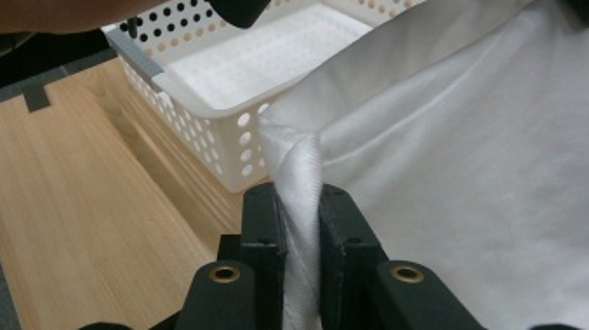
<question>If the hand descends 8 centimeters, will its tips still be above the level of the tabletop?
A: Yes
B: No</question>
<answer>A: Yes</answer>
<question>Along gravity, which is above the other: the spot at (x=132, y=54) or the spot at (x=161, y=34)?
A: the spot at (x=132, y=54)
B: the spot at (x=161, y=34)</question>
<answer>A: the spot at (x=132, y=54)</answer>
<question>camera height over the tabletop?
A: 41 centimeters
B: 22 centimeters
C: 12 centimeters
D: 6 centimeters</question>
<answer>B: 22 centimeters</answer>
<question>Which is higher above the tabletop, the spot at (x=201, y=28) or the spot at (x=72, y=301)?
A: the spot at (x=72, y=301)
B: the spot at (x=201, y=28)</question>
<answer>B: the spot at (x=201, y=28)</answer>
